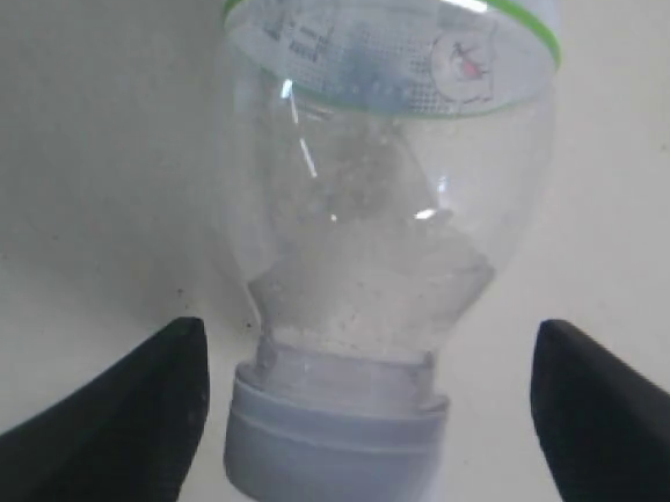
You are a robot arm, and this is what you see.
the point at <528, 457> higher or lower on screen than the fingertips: lower
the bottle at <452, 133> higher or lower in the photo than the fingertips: higher
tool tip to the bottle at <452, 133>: 7 centimetres
